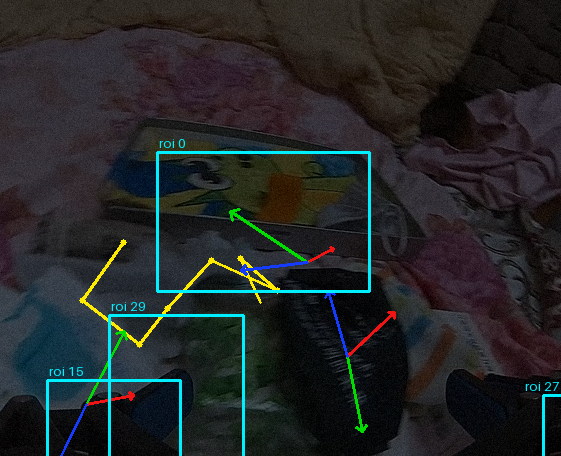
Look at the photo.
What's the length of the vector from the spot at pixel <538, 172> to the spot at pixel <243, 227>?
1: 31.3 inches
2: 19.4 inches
2
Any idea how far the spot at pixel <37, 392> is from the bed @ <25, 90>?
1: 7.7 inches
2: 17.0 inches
2
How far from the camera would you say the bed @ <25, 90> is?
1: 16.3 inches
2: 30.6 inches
1
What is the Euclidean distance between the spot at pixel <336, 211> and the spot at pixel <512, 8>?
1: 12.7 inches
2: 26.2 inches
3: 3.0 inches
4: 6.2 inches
2
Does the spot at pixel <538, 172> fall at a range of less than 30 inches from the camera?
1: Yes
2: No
1
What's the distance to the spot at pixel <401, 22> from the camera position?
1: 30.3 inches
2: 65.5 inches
1
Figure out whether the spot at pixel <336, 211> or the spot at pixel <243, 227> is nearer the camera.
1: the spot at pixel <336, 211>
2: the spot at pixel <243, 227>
2
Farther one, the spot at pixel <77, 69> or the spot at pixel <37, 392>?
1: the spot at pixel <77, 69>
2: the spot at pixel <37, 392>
1
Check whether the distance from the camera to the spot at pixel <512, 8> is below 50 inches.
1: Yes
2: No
1
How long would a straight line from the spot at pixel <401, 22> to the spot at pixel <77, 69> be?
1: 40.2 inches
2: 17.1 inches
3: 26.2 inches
3
